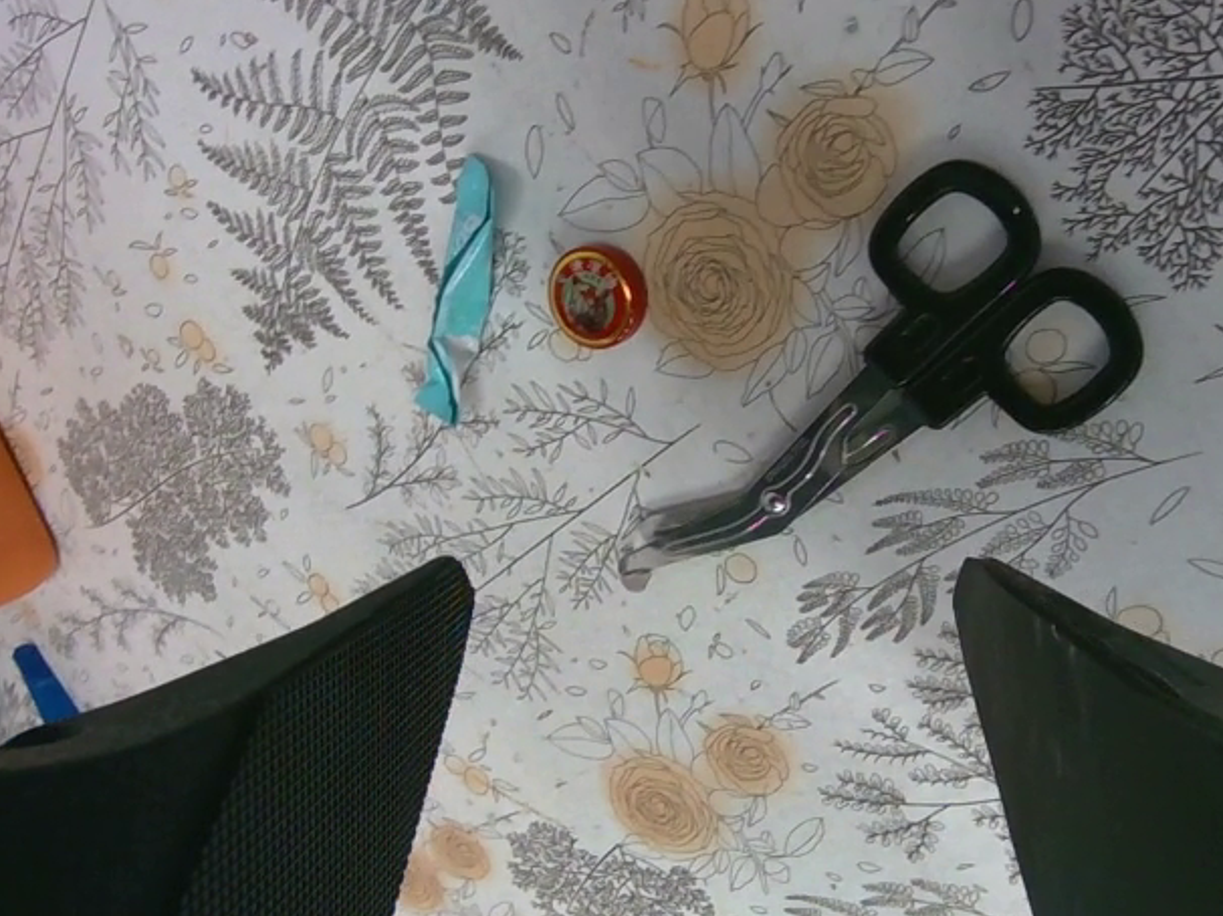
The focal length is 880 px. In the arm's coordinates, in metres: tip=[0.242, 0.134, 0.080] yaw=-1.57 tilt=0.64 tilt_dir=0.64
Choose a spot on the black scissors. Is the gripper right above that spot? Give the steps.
Black scissors: at (939, 368)
Where the gripper would land: (838, 449)
Error right in the picture ~ 0.022 m
Error up in the picture ~ 0.023 m
Picture right, in the arm's axes = (cos(yaw), sin(yaw)) = (cos(-1.57), sin(-1.57)) = (0.001, -1.000)
Picture up, in the arm's axes = (-sin(yaw), cos(yaw)) = (1.000, 0.001)
Move = error right * picture right + error up * picture up = 0.022 * (0.001, -1.000) + 0.023 * (1.000, 0.001) = (0.023, -0.022) m
Target = tip + move = (0.242, 0.134) + (0.023, -0.022) = (0.265, 0.112) m
Distance to move = sqrt(0.023**2 + (-0.022)**2) = 0.032 m
Lined up (within 0.02 m)? 0.032 >= 0.02, so no
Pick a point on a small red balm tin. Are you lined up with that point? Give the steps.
Small red balm tin: at (594, 277)
Where the gripper would land: (838, 449)
Error right in the picture ~ -0.063 m
Error up in the picture ~ 0.039 m
Picture right, in the arm's axes = (cos(yaw), sin(yaw)) = (cos(-1.57), sin(-1.57)) = (0.001, -1.000)
Picture up, in the arm's axes = (-sin(yaw), cos(yaw)) = (1.000, 0.001)
Move = error right * picture right + error up * picture up = -0.063 * (0.001, -1.000) + 0.039 * (1.000, 0.001) = (0.039, 0.063) m
Target = tip + move = (0.242, 0.134) + (0.039, 0.063) = (0.281, 0.197) m
Distance to move = sqrt(0.039**2 + 0.063**2) = 0.074 m
Lined up (within 0.02 m)? 0.074 >= 0.02, so no
